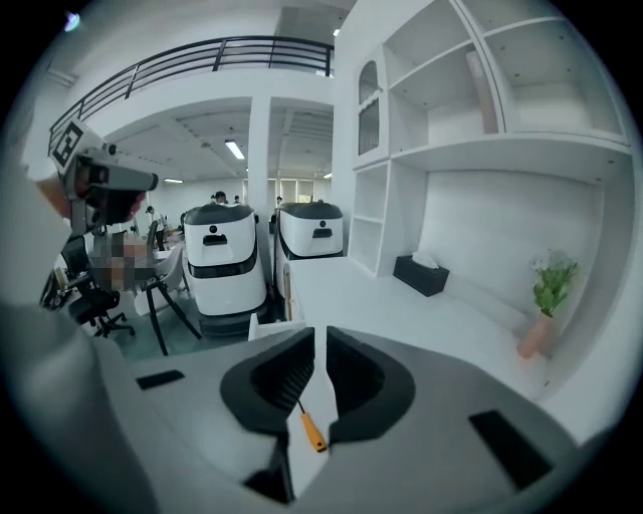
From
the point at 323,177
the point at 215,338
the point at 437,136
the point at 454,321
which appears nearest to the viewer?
the point at 454,321

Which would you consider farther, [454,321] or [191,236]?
[191,236]

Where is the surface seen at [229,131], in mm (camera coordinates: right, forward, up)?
(-1681, 2076, 2289)

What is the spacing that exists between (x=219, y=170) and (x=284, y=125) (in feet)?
9.612

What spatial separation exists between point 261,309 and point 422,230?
4.253 ft

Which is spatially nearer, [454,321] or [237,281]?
[454,321]

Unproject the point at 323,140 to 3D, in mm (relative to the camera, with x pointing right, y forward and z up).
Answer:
(49, 2809, 2478)

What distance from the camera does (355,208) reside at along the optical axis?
2.644ft

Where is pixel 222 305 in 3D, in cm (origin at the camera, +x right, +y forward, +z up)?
(-76.7, 103.2, -39.8)

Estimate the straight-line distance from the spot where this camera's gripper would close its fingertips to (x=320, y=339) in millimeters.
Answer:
293

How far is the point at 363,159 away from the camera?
64.6 cm

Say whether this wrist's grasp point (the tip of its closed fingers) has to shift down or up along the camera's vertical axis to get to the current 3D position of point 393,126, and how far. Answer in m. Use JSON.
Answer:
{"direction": "up", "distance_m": 0.555}

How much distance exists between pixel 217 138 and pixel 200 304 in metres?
3.108

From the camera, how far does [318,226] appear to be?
1.139 m

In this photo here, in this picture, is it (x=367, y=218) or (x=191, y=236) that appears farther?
(x=191, y=236)

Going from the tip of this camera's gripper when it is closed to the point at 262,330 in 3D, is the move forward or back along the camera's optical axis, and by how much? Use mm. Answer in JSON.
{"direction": "forward", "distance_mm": 324}

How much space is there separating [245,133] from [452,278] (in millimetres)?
3631

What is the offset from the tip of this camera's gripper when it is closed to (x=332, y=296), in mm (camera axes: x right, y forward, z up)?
(48, 427, -98)

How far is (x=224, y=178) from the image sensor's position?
3.796 m

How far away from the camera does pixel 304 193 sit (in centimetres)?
412.1

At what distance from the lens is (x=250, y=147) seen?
1365mm

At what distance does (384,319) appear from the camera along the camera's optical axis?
41.3 cm

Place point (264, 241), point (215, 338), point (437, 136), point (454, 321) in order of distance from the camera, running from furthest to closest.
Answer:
point (264, 241)
point (215, 338)
point (437, 136)
point (454, 321)

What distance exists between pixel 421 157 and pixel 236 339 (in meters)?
1.658

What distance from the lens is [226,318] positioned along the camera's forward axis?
1.060 metres

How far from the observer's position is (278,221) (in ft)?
4.192

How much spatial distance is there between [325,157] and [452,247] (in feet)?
14.573
